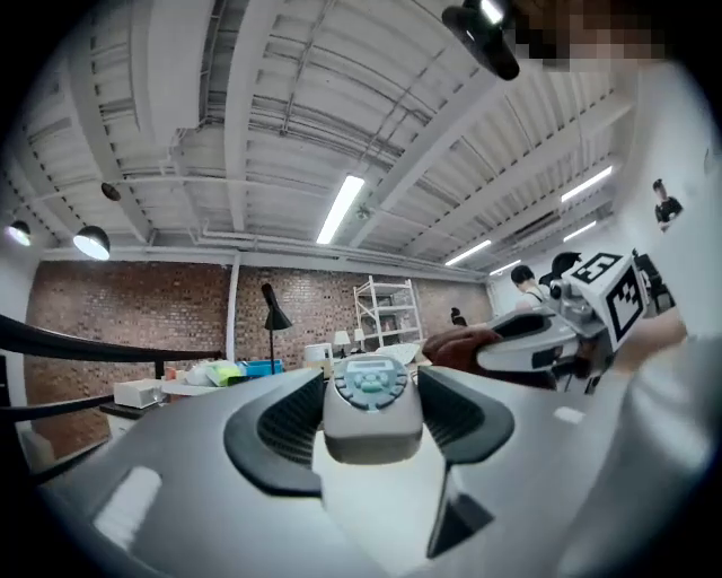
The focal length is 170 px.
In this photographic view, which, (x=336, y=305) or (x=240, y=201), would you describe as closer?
(x=240, y=201)

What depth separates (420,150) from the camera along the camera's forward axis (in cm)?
156.3

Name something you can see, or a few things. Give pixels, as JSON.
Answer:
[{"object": "remote control", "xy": [370, 403]}]

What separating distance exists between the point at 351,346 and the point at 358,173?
2.628 metres

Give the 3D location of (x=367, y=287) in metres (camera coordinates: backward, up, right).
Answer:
(-3.013, -0.020, 0.048)

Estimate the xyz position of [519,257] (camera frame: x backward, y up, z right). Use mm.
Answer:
(-4330, 905, 4966)

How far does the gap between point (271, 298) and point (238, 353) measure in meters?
2.214

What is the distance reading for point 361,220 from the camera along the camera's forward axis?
262.7 cm

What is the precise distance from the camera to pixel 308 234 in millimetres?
2984

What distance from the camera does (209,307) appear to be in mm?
2050

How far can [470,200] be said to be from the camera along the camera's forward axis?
2597 mm

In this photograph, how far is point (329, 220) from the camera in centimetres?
196.1

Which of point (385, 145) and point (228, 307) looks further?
point (228, 307)

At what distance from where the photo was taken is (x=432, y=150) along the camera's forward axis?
1488 millimetres

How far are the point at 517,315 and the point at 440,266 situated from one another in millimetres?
4717

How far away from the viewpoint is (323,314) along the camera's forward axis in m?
2.920

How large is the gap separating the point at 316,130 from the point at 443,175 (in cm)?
183.3

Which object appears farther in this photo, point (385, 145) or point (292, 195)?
point (292, 195)
